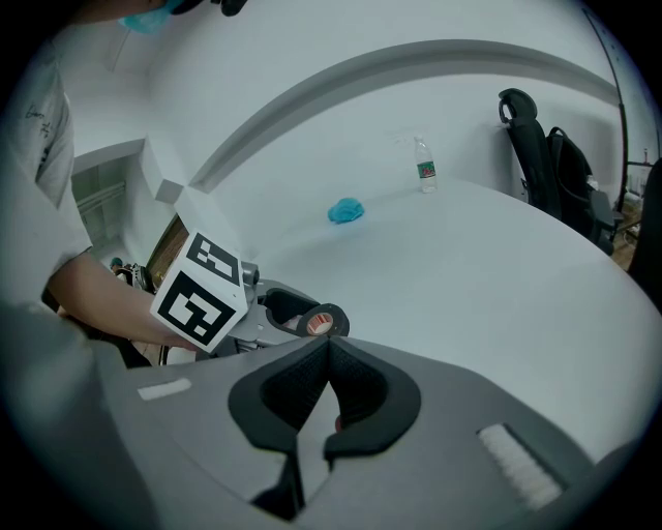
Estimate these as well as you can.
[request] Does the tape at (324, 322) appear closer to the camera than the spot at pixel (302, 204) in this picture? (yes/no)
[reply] Yes
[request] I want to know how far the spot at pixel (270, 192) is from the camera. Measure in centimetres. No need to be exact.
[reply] 103 centimetres
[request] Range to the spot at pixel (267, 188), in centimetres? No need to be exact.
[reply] 102 centimetres
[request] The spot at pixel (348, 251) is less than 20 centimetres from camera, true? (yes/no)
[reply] No
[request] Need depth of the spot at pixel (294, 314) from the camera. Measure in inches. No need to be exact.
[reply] 9 inches
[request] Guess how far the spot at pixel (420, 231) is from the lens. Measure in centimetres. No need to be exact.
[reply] 33 centimetres
